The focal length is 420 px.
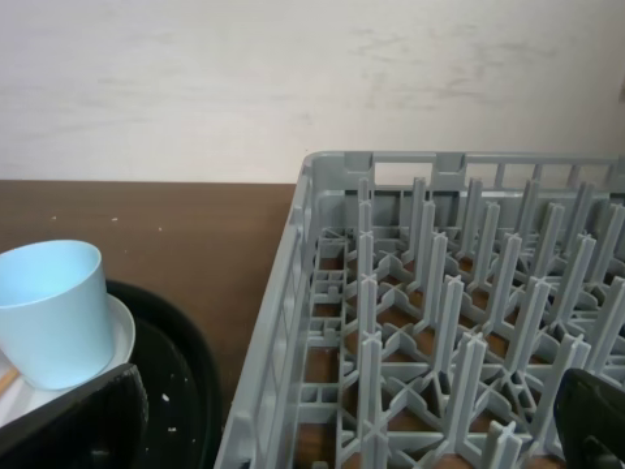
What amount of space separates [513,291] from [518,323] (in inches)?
3.75

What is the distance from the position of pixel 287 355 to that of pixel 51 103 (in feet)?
1.883

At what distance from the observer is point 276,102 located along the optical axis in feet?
1.910

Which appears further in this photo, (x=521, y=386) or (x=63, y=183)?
(x=63, y=183)

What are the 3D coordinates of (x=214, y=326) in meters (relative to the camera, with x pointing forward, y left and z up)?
(0.373, 0.084, -0.079)

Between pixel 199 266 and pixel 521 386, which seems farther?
pixel 199 266

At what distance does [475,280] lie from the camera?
15.26 inches

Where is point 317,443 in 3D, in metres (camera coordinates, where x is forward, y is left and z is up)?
(0.263, -0.003, -0.130)

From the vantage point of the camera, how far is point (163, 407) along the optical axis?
293mm

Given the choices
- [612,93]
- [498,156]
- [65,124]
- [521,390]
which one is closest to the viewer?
[521,390]

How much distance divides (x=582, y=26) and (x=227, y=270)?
51.5 centimetres

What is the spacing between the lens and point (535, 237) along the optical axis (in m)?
0.444

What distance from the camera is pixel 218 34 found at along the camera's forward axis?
0.547 meters

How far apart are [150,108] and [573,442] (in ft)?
2.075

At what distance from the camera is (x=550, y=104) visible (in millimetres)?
540

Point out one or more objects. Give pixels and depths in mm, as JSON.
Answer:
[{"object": "rack", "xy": [320, 170], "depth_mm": 436}, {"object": "blue cup", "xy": [43, 313], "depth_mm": 263}]

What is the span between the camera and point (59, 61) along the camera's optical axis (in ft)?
1.929

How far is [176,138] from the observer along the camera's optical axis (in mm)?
625
